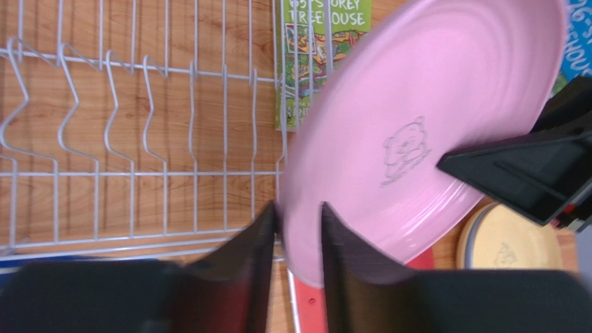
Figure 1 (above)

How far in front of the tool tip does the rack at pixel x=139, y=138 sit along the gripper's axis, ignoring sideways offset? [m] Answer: 0.145 metres
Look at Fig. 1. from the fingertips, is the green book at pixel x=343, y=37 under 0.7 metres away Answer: yes
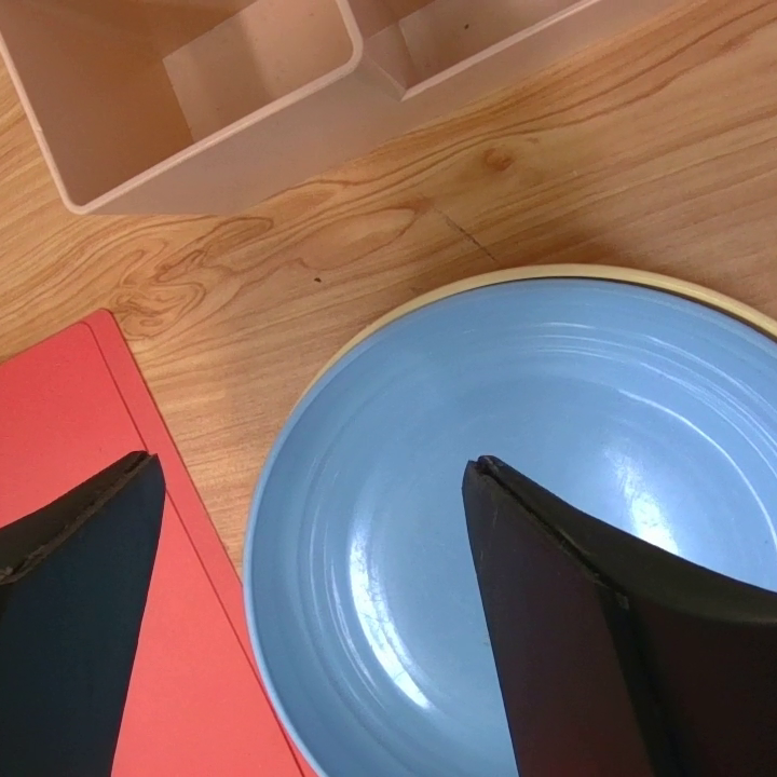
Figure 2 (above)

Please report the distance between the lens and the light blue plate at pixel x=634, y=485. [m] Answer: 0.221 metres
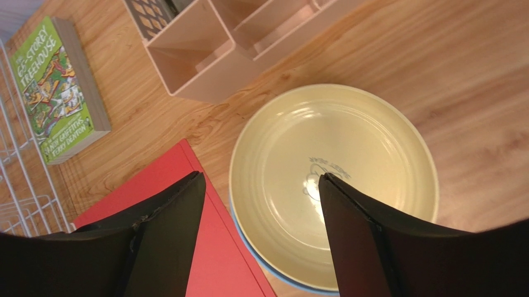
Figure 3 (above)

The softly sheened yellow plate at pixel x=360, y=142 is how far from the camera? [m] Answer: 0.276 metres
